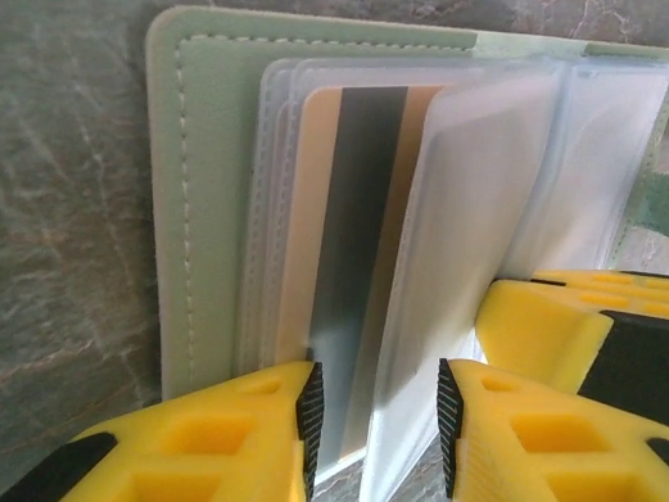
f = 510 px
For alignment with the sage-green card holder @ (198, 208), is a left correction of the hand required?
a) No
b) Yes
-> b) Yes
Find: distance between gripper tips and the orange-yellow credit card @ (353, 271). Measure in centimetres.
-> 2.1 cm.
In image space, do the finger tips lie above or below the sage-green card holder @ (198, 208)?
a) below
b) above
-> a) below
